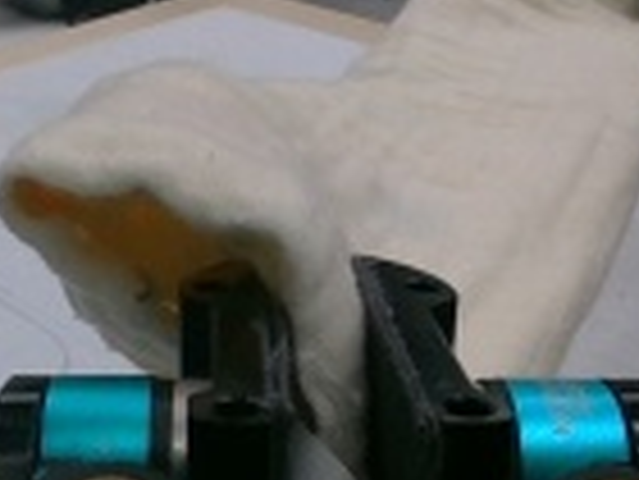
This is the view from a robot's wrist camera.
Q1. Ranking the spot at pixel column 89, row 454 and the spot at pixel column 458, row 226 by distance from the camera, which comes out farther?
A1. The spot at pixel column 458, row 226.

Q2. Ranking the spot at pixel column 385, row 313 and the spot at pixel column 244, row 422 by distance from the camera, which comes out farther?
A2. The spot at pixel column 385, row 313.

Q3. Ranking the spot at pixel column 271, row 340 and the spot at pixel column 271, row 34 by distance from the camera, which comes out farther?
A3. The spot at pixel column 271, row 34.

Q4. Camera-to-spot at pixel column 335, row 317 range? Report lengths in inches.
A4. 4.0 in.

